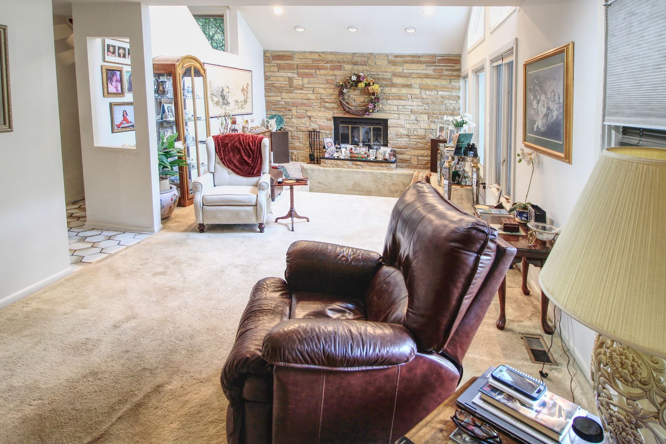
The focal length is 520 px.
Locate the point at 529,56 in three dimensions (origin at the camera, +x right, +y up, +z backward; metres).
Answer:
(1.47, 1.24, -3.98)

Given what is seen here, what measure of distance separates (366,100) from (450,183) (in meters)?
4.17

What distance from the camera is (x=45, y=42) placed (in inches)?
146

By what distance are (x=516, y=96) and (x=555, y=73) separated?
114cm

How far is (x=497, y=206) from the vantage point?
3.99 m

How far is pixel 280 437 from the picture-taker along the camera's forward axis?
5.99ft

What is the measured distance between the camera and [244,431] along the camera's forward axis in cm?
189

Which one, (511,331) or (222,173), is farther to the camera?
(222,173)

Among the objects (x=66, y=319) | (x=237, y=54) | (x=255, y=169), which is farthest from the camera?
(x=237, y=54)

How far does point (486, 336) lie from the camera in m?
3.12

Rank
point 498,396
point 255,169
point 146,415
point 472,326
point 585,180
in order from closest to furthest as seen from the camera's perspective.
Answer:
point 498,396
point 472,326
point 146,415
point 585,180
point 255,169

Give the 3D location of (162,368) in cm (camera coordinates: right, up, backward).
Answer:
(-89, -76, -267)

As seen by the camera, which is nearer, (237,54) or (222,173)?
(222,173)

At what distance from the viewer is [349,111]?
896 cm

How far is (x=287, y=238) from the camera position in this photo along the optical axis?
17.1 feet

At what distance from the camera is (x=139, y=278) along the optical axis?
4057mm

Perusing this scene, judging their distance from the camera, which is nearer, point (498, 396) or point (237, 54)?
point (498, 396)

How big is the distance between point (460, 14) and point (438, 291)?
266 inches

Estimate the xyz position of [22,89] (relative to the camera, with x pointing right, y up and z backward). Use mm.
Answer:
(-2094, 890, -3498)

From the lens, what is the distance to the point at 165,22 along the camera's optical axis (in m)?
6.25

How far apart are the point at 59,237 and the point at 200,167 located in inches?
120

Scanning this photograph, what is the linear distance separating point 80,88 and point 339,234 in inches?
116

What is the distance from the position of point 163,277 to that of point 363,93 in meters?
5.76
